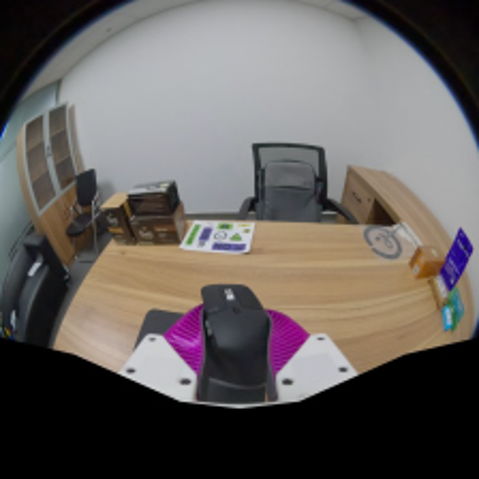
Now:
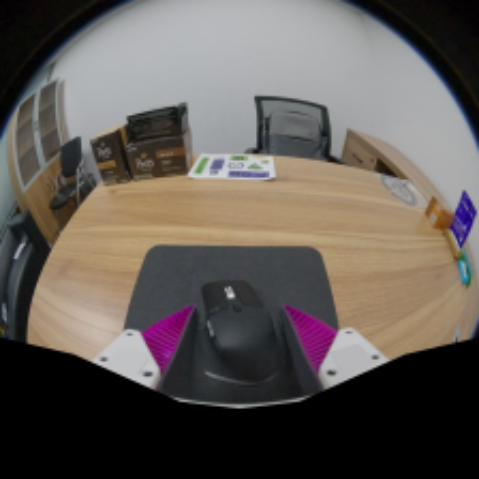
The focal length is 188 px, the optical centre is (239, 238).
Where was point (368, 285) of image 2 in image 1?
hidden
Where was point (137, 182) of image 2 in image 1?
[142, 247]
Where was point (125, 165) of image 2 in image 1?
[130, 233]
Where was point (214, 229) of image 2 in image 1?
[193, 301]
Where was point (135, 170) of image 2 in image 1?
[139, 237]
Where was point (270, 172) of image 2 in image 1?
[247, 244]
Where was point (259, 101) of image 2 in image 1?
[257, 149]
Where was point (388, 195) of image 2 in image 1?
[365, 254]
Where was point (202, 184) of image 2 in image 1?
[189, 257]
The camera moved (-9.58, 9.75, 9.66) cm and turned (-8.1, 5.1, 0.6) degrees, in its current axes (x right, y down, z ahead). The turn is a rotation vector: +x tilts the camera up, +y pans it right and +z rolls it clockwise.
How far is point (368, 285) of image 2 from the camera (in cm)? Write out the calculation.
Match in image 1: hidden, so can't triangulate
Depth ≈ 22.0 cm
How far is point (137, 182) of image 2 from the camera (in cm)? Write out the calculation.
Match in image 1: (142, 247)
Lens distortion: too large to triangulate
Depth ≈ 40.2 cm
